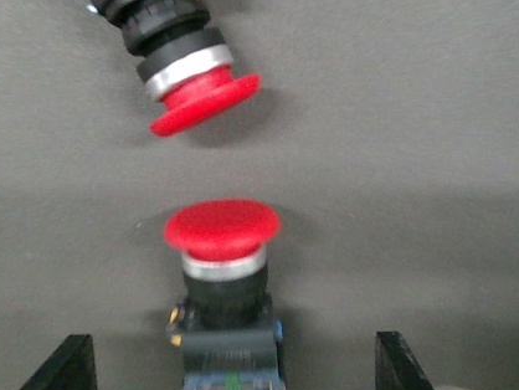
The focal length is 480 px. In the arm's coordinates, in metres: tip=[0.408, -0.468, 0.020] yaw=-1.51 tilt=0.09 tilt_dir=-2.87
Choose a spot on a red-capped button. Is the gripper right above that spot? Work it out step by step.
Red-capped button: at (215, 230)
Spot straight below the gripper: (236, 364)
Error right in the image ~ -0.005 m
Error up in the image ~ 0.048 m
Image right, in the arm's axes = (cos(yaw), sin(yaw)) = (cos(-1.51), sin(-1.51)) = (0.061, -0.998)
Image up, in the arm's axes = (-sin(yaw), cos(yaw)) = (0.998, 0.061)
Move = error right * image right + error up * image up = -0.005 * (0.061, -0.998) + 0.048 * (0.998, 0.061) = (0.048, 0.008) m
New position = tip + move = (0.408, -0.468) + (0.048, 0.008) = (0.456, -0.460) m
Distance to move = sqrt(0.048**2 + 0.008**2) = 0.049 m
Lined up (within 0.02 m)? 0.049 >= 0.02, so no
